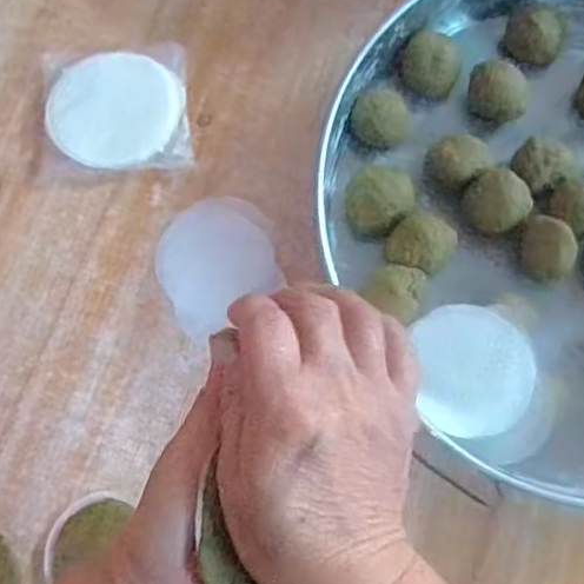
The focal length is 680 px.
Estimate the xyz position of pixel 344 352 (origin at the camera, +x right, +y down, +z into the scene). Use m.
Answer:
(0.020, 0.024, 0.265)

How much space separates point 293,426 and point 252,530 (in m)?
0.042

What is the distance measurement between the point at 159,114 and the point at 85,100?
65mm

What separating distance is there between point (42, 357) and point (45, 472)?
0.290ft

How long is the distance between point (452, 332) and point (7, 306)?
13.68 inches

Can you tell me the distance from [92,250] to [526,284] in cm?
34.8

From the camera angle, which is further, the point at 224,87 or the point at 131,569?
the point at 224,87

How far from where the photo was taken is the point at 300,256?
557mm

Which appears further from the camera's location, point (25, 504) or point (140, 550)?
point (25, 504)

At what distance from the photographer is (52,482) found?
504mm

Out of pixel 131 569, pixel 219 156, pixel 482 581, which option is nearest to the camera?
pixel 131 569

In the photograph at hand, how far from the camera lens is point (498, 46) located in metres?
0.601

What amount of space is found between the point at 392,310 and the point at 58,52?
36.5 cm

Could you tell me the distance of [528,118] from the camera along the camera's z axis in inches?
23.12

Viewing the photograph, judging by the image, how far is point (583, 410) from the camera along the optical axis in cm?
51.7

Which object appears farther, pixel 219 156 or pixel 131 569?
pixel 219 156

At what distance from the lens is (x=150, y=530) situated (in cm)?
26.6

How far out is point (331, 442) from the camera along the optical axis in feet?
0.794

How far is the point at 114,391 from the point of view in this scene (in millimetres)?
523

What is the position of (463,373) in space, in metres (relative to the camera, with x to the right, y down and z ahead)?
(0.121, 0.058, 0.479)

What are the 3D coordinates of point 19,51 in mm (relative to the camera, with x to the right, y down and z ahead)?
(-239, -211, 610)

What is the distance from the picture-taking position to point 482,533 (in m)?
0.490

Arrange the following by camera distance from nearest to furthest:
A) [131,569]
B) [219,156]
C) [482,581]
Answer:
1. [131,569]
2. [482,581]
3. [219,156]
